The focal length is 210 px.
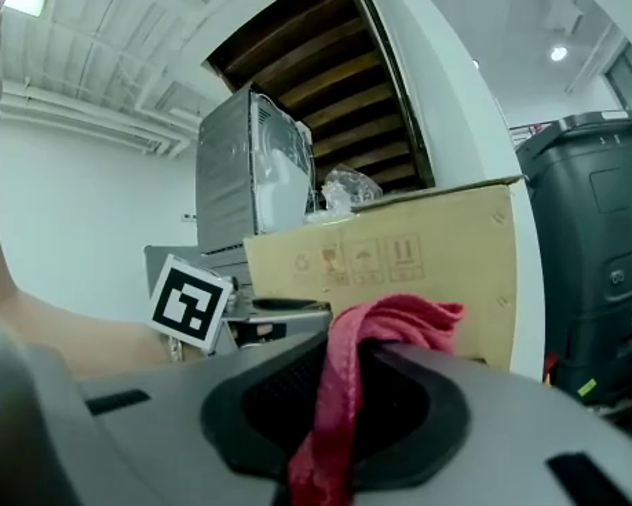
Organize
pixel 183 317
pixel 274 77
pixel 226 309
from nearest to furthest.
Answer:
pixel 183 317
pixel 226 309
pixel 274 77

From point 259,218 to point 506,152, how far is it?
869 millimetres

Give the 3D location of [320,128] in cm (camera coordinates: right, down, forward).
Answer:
(1.5, -110.7, 168.0)

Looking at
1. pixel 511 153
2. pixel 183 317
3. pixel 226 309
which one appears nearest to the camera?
pixel 183 317

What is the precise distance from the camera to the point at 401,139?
65.80 inches

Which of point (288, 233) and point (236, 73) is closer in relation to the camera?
point (288, 233)

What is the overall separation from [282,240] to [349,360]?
0.323 meters

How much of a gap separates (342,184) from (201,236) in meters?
0.889

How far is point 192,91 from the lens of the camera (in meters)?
1.527

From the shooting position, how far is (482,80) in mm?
339

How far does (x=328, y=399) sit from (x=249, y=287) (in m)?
0.829

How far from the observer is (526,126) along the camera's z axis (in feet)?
9.603

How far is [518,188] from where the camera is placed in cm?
33.6

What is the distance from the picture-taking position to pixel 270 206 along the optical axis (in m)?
0.876

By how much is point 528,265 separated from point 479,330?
26.1cm

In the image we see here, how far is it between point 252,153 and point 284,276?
70.1 cm

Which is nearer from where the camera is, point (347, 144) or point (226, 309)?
point (226, 309)

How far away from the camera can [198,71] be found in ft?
4.031

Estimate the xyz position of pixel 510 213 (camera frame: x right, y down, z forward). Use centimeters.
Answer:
(25.4, -4.9, 20.1)

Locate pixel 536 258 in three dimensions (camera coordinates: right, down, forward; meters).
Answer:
(0.499, 0.025, 0.325)

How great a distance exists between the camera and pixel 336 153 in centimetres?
188.1

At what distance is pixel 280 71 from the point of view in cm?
128.6

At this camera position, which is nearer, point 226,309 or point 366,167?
point 226,309
